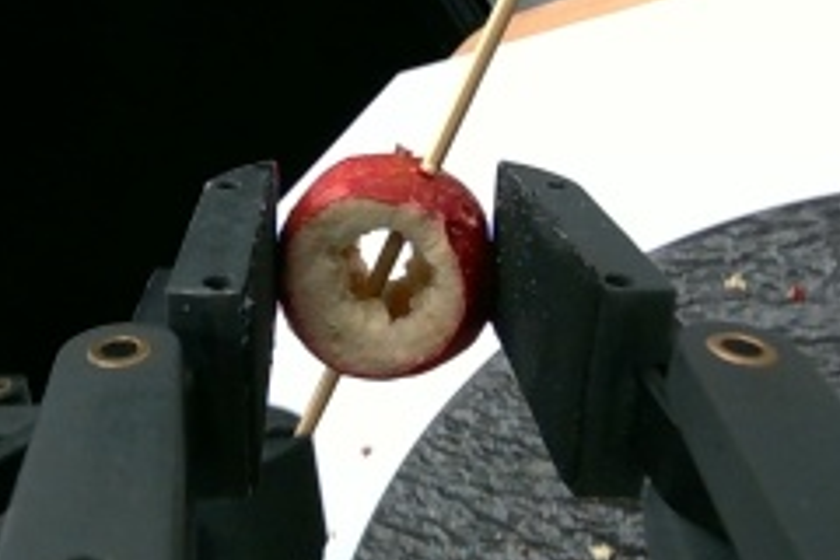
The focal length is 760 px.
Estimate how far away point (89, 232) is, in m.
1.215
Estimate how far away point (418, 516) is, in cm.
20.0
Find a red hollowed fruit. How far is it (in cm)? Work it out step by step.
Position in the image: (386, 334)
Edges: (386, 155), (386, 376)
Apparent size = 376 − 155 = 221 px
Actual size ≈ 2.8 cm
Distance = focal length × actual size / apparent size = 760 × 2.8 / 221 = 9.6 cm
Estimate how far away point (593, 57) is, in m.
0.415
